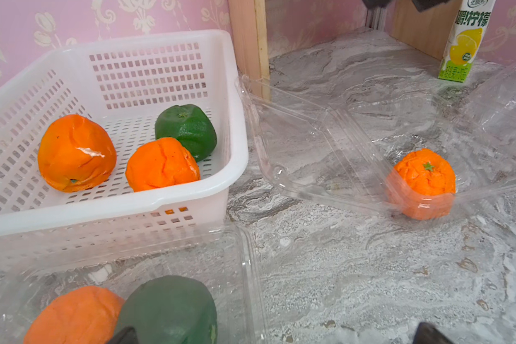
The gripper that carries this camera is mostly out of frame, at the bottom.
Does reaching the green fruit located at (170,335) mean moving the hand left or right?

left

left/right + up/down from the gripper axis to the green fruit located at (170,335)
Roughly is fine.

6 cm left; 6 cm down

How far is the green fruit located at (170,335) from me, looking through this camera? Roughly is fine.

16 cm

